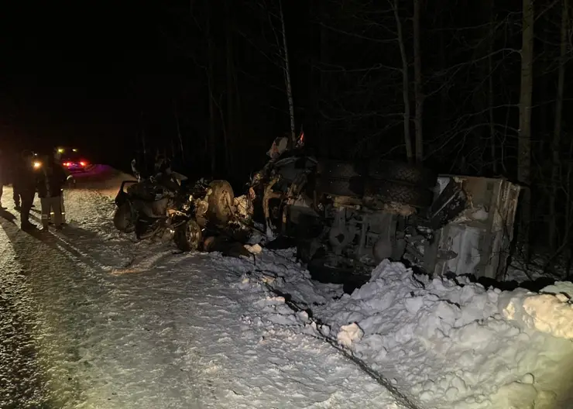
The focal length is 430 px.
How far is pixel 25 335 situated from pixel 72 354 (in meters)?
0.92

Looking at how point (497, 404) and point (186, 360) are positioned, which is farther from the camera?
point (186, 360)

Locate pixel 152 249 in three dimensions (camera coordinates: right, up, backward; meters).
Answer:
(-2.69, -0.90, -8.66)

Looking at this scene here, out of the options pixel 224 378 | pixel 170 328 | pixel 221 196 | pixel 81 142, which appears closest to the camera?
pixel 224 378

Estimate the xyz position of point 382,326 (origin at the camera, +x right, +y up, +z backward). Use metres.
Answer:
(1.11, -1.40, -4.95)

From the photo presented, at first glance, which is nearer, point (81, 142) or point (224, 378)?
point (224, 378)

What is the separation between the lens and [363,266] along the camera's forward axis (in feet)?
22.8

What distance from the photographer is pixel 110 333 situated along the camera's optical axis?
5.11m

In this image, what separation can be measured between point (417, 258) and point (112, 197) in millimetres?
11544

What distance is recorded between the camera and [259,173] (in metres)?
10.2

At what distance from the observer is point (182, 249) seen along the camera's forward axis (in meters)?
8.54

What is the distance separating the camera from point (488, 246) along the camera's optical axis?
5938 millimetres

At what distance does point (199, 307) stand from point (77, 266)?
3.08 metres

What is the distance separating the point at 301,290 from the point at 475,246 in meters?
2.61

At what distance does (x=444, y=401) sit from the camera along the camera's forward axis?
12.3 ft

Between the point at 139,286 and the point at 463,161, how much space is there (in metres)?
6.50

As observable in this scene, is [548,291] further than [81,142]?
No

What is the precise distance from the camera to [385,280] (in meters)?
5.79

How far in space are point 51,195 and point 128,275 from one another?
4.37m

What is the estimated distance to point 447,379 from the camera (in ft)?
12.8

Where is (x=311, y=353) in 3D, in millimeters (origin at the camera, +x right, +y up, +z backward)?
(269, -1594, -4598)

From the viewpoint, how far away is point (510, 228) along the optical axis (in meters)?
5.96

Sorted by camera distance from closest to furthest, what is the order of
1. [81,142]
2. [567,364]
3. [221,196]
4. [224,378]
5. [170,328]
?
[567,364], [224,378], [170,328], [221,196], [81,142]
